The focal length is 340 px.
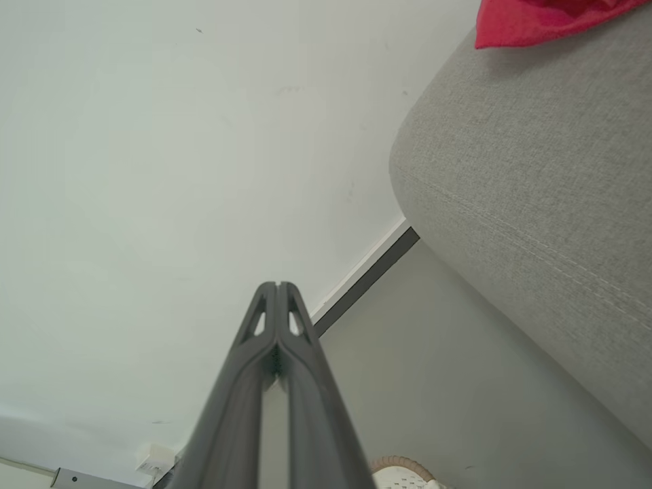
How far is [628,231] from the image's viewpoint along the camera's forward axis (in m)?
0.18

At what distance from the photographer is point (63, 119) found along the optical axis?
51.6 cm

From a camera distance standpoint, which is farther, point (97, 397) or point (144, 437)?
point (144, 437)

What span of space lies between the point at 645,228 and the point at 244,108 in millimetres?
557

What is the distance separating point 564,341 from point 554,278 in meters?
0.05

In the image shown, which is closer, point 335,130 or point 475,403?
point 475,403

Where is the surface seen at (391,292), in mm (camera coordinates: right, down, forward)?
(147, 110, 781)

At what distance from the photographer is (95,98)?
517 millimetres

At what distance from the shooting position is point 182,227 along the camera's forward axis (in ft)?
2.13

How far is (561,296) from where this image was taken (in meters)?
0.22

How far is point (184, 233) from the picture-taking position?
656 millimetres

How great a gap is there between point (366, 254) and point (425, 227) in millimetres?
409

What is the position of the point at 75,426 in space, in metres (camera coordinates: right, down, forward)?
(-0.713, 0.519, 0.818)

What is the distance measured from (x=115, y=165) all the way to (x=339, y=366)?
62.5 cm

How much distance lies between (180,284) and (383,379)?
1.555 feet

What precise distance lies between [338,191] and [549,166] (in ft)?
1.60

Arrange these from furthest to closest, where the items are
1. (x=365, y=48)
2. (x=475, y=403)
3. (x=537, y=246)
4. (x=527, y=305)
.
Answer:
(x=365, y=48), (x=475, y=403), (x=527, y=305), (x=537, y=246)

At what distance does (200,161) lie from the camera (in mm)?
606

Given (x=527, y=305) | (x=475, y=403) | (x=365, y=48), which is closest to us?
(x=527, y=305)

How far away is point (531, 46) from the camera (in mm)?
278

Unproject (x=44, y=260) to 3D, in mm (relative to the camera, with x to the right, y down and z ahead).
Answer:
(-571, 29, 603)

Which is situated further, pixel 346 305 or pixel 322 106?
pixel 346 305

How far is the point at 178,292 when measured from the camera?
0.71m
